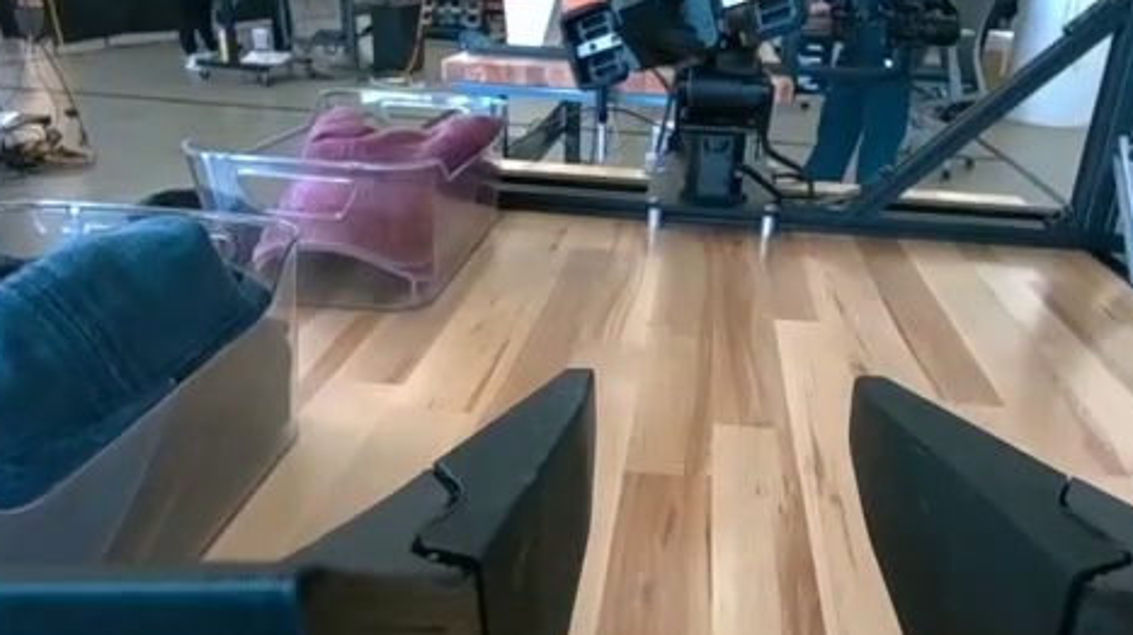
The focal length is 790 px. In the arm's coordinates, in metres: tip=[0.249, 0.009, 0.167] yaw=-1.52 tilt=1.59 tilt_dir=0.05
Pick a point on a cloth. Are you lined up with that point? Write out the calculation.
Cloth: at (25, 376)
Going straight down, the gripper lands: below the image
Error right in the image ≈ -0.211 m
Error up in the image ≈ 0.124 m
Image right, in the arm's axes = (cos(yaw), sin(yaw)) = (cos(-1.52), sin(-1.52)) = (0.051, -0.999)
Image up, in the arm's axes = (-sin(yaw), cos(yaw)) = (0.999, 0.051)
Move = error right × image right + error up × image up = -0.211 × (0.051, -0.999) + 0.124 × (0.999, 0.051) = (0.113, 0.217) m
New position = tip + move = (0.249, 0.009) + (0.113, 0.217) = (0.362, 0.226) m
Length of the move = √(0.113² + 0.217²) = 0.245 m
Lined up (within 0.02 m)? 0.245 ≥ 0.02, so no
